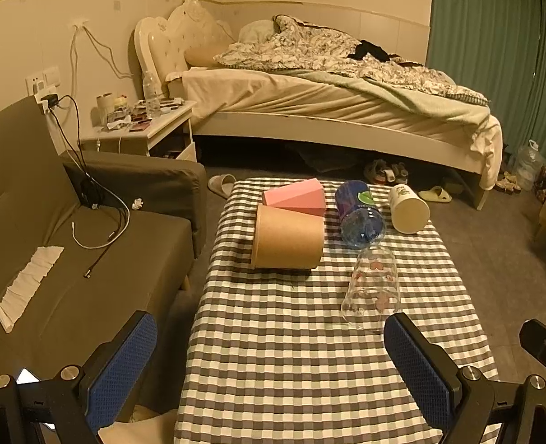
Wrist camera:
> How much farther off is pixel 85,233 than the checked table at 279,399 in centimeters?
47.3
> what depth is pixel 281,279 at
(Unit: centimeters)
37.2
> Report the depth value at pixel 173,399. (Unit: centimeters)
64.3
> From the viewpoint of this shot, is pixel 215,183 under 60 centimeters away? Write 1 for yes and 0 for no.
0
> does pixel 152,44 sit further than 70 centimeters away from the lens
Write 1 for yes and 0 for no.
1
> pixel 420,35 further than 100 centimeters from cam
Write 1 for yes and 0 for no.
1
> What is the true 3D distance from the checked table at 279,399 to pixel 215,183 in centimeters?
132.1
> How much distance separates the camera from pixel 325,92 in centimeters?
126.9
